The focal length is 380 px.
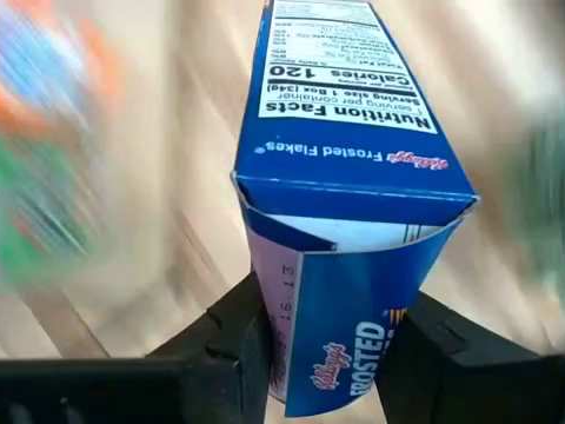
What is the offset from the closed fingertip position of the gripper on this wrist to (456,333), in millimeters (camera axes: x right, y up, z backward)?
(19, -2, 44)

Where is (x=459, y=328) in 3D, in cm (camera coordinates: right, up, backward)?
(3.1, -2.1, -6.7)

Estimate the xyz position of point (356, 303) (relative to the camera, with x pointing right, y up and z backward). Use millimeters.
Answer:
(13, -16, -68)

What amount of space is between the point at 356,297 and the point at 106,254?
0.281 metres

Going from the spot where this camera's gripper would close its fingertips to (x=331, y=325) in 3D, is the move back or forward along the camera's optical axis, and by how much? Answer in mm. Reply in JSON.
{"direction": "back", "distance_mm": 37}

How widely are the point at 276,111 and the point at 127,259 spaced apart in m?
0.268

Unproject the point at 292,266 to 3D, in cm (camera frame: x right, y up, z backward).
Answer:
(0.2, -0.9, -6.4)

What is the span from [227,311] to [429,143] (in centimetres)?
4.8

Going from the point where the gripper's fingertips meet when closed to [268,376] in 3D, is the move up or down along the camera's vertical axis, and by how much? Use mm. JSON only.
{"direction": "down", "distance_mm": 18}

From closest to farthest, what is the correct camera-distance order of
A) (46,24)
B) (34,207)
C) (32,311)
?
(46,24)
(34,207)
(32,311)

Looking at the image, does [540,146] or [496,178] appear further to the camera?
[496,178]

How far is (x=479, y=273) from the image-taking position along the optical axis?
12.71 inches

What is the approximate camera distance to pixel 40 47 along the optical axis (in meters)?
0.288

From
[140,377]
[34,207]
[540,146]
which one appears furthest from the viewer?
[34,207]

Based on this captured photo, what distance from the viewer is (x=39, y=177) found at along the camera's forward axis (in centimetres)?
30.2

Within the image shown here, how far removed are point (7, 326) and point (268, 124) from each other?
42.6cm

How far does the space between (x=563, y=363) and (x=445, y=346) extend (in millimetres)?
25

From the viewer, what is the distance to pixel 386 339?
7.7 centimetres

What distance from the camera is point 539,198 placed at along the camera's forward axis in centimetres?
22.8

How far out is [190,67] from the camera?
0.323 m

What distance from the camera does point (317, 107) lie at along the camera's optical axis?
7.0cm

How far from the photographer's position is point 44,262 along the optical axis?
0.311 m

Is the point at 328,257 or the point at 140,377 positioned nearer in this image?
the point at 140,377

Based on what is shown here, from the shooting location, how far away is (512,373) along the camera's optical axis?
0.144 ft

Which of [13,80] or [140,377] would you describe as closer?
[140,377]

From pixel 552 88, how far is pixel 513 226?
0.113m

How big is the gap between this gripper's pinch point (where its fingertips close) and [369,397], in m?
0.289
